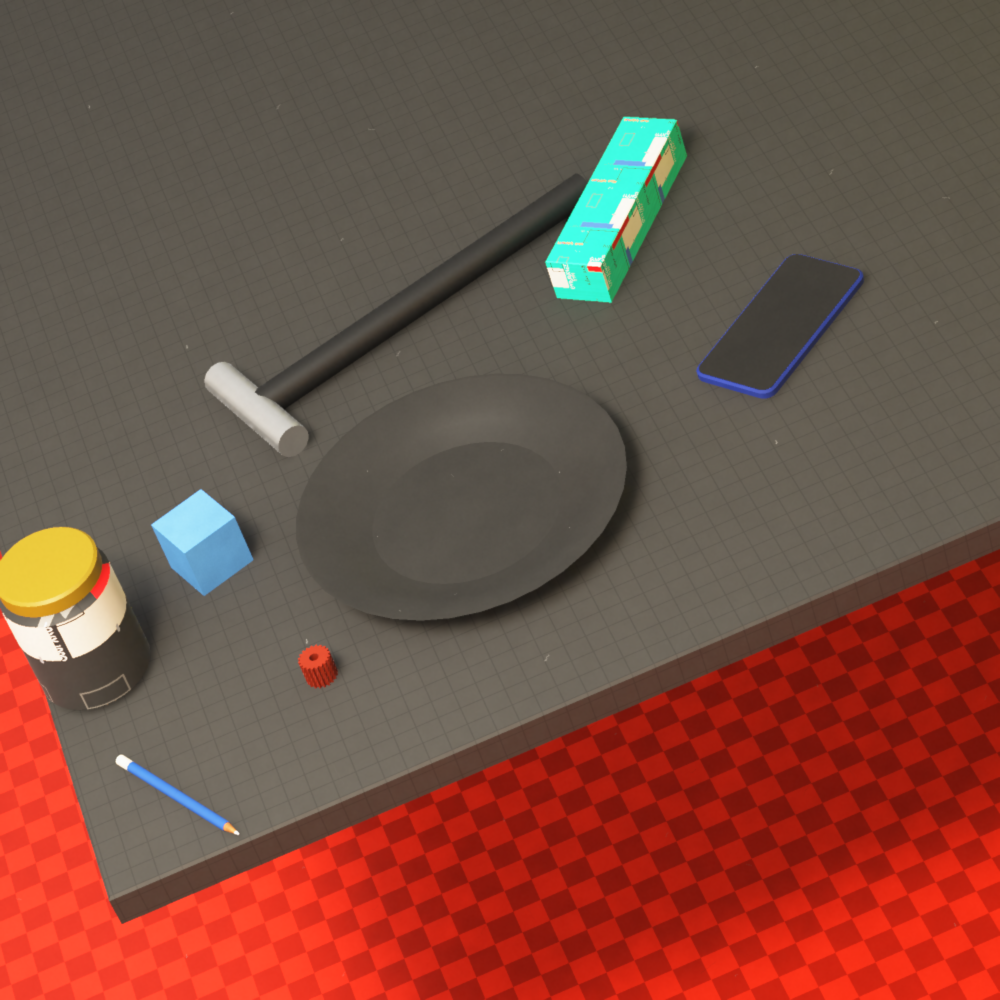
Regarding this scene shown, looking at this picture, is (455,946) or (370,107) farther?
(455,946)

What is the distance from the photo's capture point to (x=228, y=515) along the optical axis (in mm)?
2405

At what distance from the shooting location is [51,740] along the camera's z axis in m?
3.369

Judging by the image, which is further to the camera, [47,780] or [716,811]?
[47,780]

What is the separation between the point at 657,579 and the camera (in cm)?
231.3

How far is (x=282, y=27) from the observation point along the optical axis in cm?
290.6

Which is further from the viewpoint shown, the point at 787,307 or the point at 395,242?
the point at 395,242

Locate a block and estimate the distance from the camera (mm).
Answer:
(202, 542), 2394 mm

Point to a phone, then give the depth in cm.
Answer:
(780, 326), 245.3 cm

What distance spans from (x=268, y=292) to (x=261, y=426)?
183 millimetres

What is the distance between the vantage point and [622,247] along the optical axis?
2.540 metres

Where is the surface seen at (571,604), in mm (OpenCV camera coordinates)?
(50, 73, 2317)

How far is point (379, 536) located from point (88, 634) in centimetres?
23.2

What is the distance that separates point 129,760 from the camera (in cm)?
231.1

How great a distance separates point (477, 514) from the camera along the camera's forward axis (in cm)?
240.0

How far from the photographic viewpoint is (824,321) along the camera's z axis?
2.445 m

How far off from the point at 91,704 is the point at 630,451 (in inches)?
16.90

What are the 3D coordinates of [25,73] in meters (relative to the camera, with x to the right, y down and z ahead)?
(-0.423, -0.381, 2.958)

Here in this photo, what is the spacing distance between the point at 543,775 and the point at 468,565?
831 millimetres
